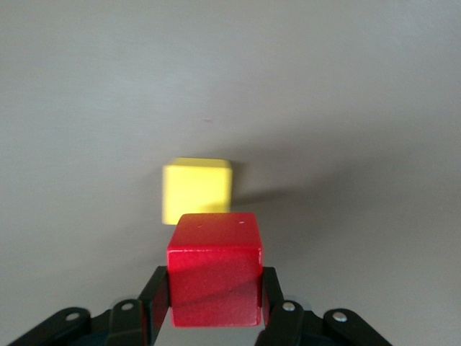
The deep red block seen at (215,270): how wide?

5 centimeters

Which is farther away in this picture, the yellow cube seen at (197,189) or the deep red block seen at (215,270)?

The yellow cube

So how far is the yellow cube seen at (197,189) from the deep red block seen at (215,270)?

10 centimeters

